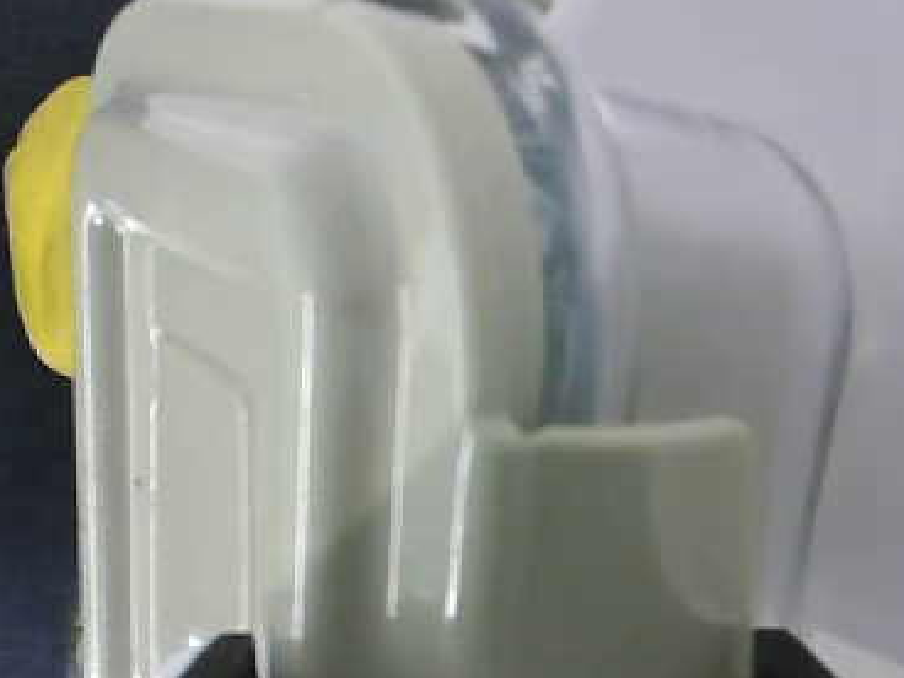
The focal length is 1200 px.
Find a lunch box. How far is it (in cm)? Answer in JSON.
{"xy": [406, 409], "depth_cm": 9.4}
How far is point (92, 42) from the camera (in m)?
0.285
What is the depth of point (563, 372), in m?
0.091
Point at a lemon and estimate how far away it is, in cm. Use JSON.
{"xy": [47, 227], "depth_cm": 25.1}
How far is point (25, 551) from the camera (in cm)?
31.2
